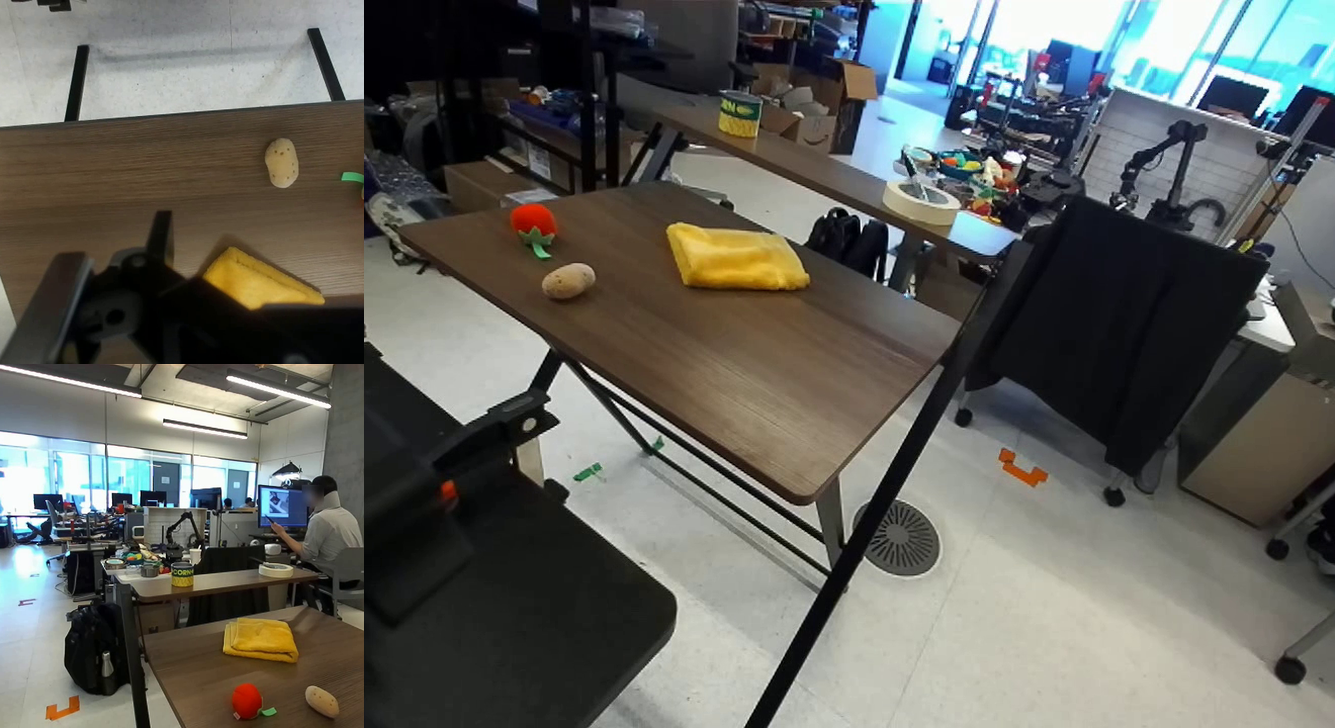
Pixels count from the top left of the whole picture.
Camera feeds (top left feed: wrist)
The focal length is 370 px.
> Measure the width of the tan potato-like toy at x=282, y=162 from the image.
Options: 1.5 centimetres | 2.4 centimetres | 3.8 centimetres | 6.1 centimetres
3.8 centimetres
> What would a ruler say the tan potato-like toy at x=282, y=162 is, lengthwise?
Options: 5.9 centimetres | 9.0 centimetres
5.9 centimetres
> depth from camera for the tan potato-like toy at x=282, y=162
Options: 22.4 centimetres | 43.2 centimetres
43.2 centimetres
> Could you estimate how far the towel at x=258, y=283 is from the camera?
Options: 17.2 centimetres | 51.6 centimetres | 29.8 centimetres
51.6 centimetres
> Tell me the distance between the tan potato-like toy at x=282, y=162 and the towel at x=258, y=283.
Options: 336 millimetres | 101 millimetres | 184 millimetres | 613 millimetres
184 millimetres
